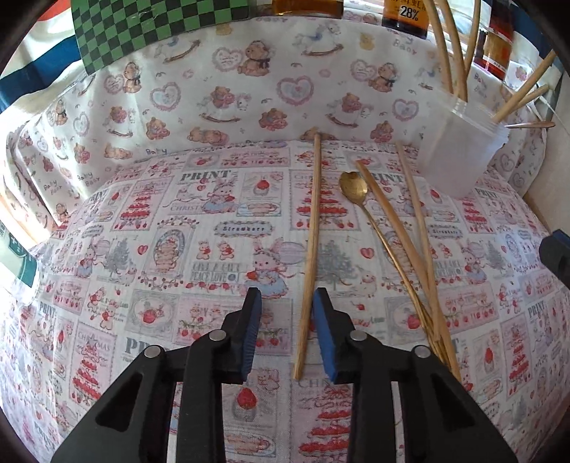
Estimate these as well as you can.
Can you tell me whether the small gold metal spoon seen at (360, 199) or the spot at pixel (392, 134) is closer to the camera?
The small gold metal spoon seen at (360, 199).

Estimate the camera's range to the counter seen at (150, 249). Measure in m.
Roughly 0.153 meters.

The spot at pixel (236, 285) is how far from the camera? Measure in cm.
Roughly 13.6 centimeters.

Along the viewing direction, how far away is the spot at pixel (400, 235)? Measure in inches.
Roughly 6.0 inches.

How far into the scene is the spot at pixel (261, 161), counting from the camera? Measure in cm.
Roughly 21.3 centimeters.

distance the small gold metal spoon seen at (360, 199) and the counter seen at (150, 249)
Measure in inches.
Roughly 7.1 inches.

